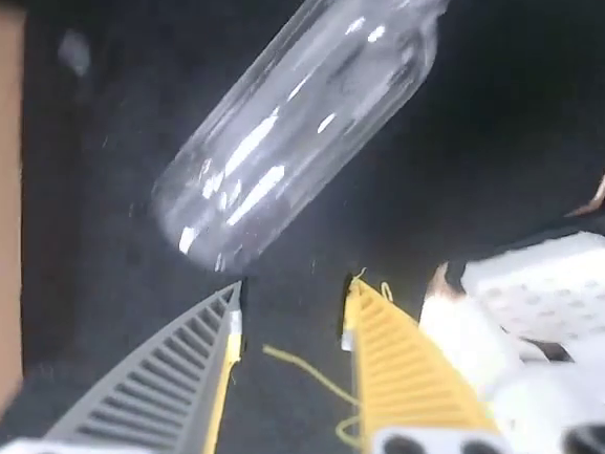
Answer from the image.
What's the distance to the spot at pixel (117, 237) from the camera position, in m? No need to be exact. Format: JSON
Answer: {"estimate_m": 0.21}
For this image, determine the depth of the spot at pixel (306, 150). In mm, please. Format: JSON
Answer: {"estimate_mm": 190}
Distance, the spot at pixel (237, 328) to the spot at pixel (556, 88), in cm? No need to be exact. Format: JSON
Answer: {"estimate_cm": 15}
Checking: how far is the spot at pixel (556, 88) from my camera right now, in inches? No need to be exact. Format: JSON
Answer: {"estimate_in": 7}
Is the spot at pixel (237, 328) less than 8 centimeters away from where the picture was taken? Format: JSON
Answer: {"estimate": false}
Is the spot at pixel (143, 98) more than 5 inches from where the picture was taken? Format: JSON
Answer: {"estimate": true}
